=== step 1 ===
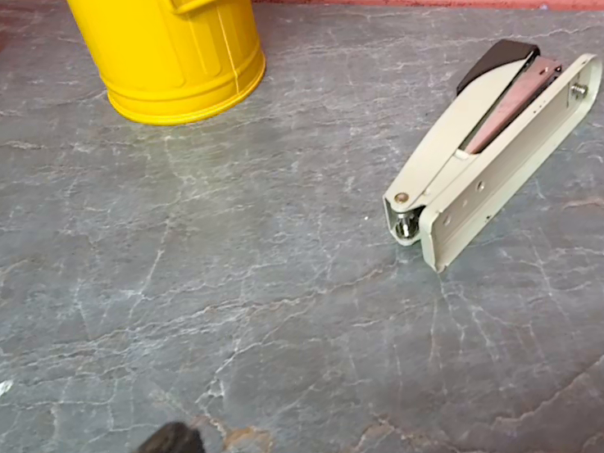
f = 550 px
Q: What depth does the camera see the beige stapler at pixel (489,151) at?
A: 239 millimetres.
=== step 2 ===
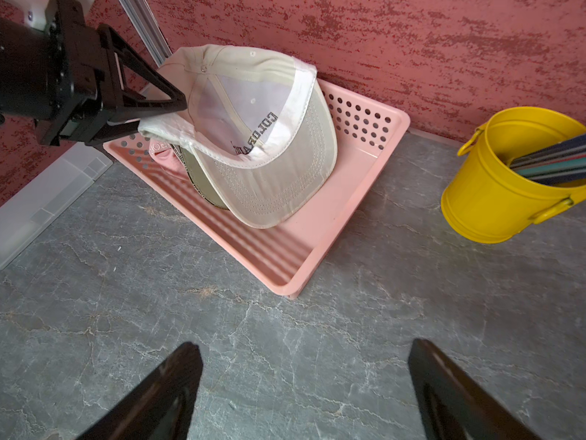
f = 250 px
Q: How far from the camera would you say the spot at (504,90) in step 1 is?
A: 278 millimetres.
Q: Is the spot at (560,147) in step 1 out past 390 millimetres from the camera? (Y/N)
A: N.
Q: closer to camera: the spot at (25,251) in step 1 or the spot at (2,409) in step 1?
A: The spot at (2,409) in step 1.
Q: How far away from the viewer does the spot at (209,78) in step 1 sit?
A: 327 millimetres.
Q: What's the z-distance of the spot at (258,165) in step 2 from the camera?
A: 298 millimetres.
